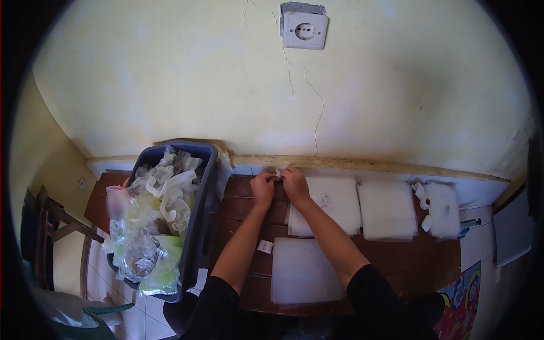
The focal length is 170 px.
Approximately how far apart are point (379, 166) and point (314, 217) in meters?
0.316

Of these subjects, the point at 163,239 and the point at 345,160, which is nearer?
the point at 163,239

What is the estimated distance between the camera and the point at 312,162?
1.824ft

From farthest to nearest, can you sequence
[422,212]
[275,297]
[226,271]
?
[422,212]
[275,297]
[226,271]

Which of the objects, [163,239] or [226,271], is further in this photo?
[163,239]

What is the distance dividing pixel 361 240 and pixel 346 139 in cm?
30.8

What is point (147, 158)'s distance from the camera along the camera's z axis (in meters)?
0.519

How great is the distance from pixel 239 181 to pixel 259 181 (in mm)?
123

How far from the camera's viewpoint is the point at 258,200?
47.9 centimetres

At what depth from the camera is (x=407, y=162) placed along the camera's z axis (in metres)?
0.478

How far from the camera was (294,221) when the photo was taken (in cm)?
50.4

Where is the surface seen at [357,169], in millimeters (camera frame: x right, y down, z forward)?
(283, -23, 543)

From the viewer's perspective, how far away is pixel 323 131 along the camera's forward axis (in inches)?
18.39

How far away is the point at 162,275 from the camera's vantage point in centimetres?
29.2

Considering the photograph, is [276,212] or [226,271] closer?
[226,271]

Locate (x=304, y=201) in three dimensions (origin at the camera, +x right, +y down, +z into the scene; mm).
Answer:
(79, 65, 456)

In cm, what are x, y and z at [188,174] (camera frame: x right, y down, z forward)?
(-25.3, -0.7, 46.5)

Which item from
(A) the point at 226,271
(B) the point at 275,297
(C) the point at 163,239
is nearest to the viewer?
(A) the point at 226,271

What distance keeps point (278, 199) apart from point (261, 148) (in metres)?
0.179

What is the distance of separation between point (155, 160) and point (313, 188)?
1.874 ft

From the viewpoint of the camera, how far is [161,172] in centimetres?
46.8

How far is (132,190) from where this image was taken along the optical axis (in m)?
0.435

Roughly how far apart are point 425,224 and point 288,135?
581 millimetres
